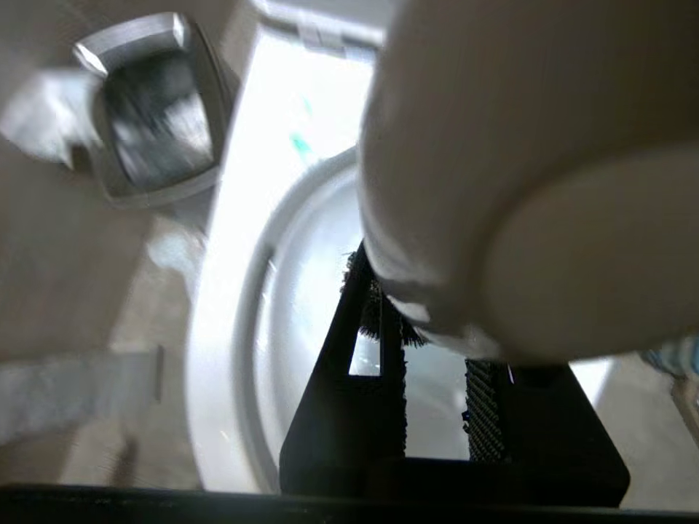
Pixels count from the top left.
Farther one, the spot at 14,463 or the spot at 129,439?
the spot at 129,439
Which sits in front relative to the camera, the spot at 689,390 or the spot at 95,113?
the spot at 95,113
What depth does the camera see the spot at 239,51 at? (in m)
approximately 0.89 m
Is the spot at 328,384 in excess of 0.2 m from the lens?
no
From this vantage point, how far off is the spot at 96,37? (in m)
approximately 0.62 m
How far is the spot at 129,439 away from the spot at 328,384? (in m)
approximately 0.93 m
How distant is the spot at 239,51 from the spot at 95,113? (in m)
approximately 0.41 m
